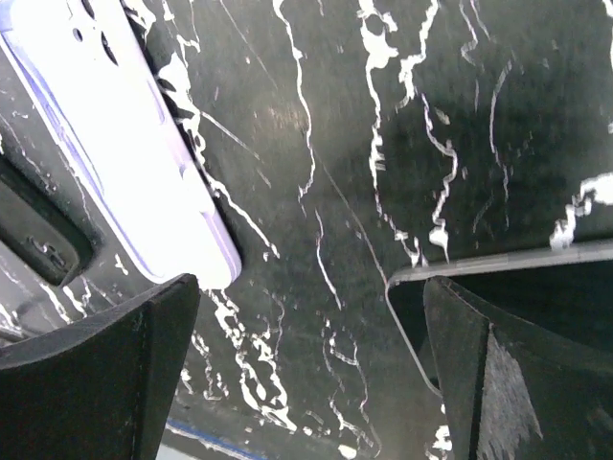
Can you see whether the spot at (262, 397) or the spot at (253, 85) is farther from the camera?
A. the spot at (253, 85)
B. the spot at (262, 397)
B.
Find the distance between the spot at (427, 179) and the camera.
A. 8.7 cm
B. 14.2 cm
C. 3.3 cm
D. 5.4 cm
B.
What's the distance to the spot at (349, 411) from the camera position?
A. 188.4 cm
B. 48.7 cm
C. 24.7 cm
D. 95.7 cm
C.
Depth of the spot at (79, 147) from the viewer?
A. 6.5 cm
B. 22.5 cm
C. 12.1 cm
B.
